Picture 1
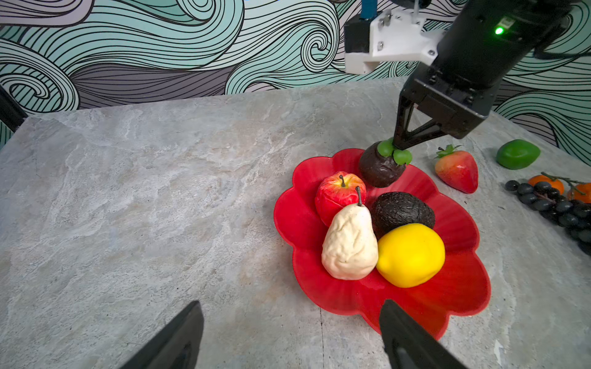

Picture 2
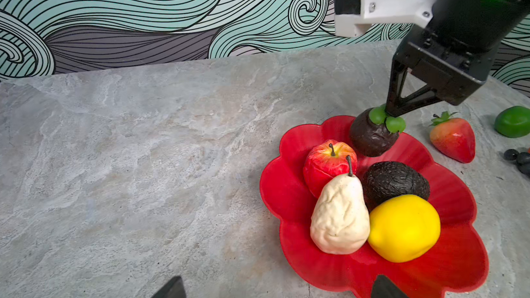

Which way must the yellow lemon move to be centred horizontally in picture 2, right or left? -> left
